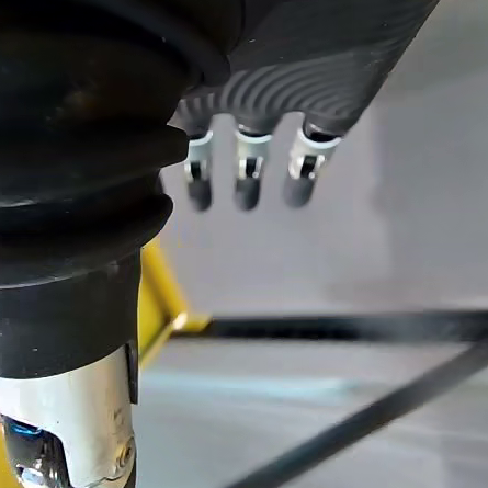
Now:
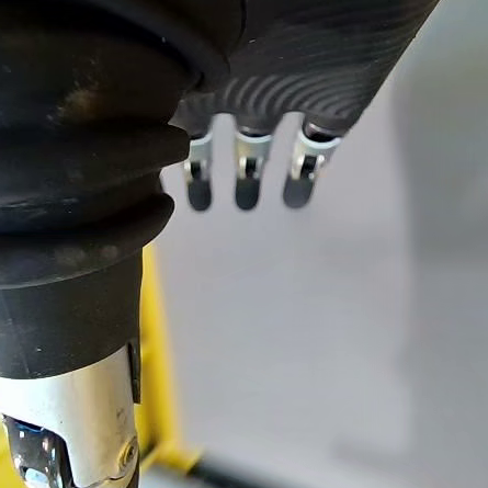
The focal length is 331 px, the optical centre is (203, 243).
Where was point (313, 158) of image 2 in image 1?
on the gripper
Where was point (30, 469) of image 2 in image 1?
on the gripper
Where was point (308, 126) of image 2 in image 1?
on the gripper
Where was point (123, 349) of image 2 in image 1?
on the gripper
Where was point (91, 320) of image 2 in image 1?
on the gripper
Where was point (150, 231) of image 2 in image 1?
on the gripper
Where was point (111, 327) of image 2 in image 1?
on the gripper
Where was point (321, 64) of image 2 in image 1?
on the gripper
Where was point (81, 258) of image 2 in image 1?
on the gripper
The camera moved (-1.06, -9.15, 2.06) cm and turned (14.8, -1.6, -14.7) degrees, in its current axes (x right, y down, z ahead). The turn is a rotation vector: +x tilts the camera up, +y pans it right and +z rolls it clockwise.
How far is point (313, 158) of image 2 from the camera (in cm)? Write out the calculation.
In image 1: it moves with the camera, so can't triangulate
Estimated depth ~ 14.9 cm
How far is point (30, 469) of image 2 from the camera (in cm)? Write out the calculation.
In image 1: it moves with the camera, so can't triangulate
Estimated depth ~ 8.2 cm
